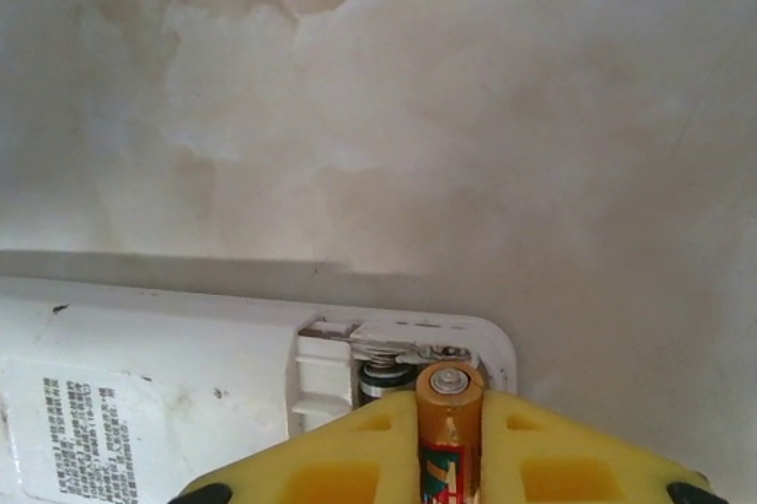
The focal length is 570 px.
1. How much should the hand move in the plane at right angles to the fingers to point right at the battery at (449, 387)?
Right by 0 millimetres / up by 10 millimetres
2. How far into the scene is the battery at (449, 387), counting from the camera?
87 millimetres
